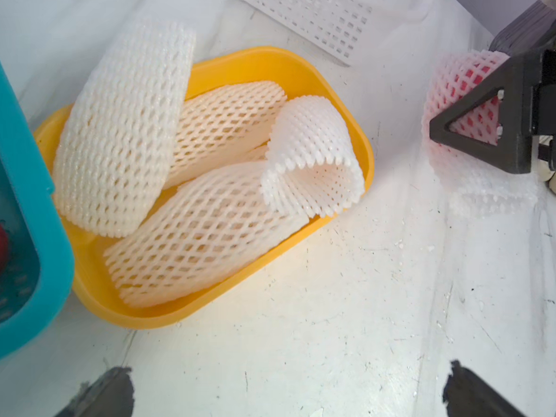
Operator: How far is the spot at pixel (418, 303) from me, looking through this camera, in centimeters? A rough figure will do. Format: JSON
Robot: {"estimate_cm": 31}
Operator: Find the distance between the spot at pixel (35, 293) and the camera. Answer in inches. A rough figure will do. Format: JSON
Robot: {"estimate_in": 6}
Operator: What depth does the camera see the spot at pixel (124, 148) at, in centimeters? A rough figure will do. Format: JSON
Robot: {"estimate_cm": 21}
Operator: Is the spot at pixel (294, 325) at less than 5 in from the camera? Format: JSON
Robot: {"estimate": false}
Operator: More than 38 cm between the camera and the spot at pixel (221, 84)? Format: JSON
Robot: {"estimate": false}
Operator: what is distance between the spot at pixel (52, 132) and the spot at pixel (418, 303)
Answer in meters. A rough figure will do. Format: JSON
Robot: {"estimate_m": 0.33}
